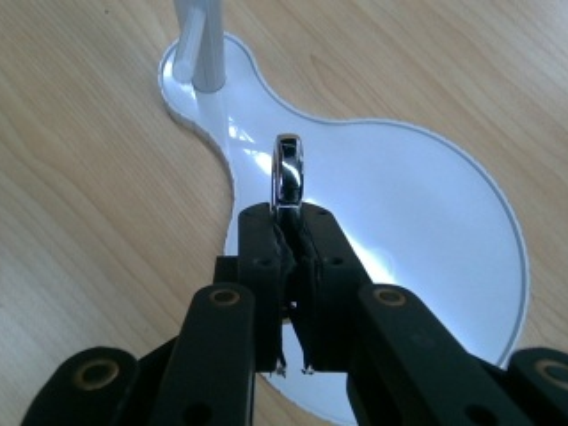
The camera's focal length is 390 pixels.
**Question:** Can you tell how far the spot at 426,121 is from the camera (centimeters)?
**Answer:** 24.8 centimeters

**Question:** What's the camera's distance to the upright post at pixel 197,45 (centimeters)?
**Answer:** 13.3 centimeters

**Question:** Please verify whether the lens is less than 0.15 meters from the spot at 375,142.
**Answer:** no

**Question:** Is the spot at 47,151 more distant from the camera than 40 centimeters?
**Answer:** no

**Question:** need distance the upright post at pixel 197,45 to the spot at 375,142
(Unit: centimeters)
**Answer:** 12.9 centimeters

